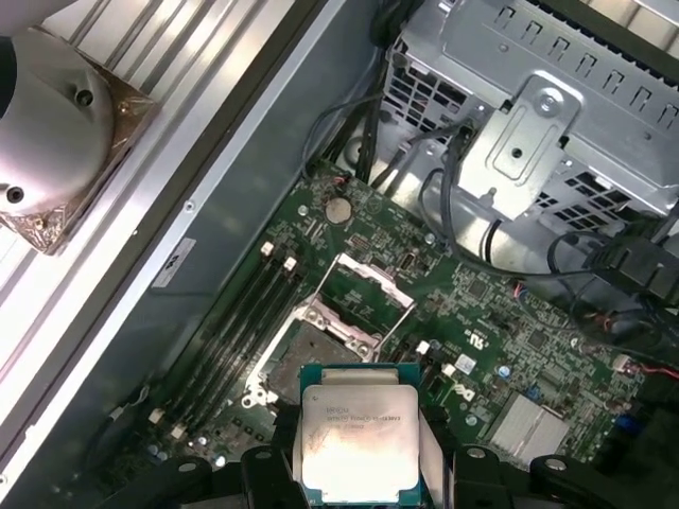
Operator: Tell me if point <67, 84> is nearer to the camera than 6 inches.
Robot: No
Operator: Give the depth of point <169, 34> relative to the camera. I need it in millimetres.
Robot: 367 millimetres
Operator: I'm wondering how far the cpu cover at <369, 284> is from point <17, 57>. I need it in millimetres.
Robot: 283 millimetres
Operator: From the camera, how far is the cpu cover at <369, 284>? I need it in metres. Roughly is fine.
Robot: 0.32 metres
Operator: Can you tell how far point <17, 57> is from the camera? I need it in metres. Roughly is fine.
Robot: 0.27 metres
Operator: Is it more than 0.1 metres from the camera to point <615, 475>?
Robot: Yes
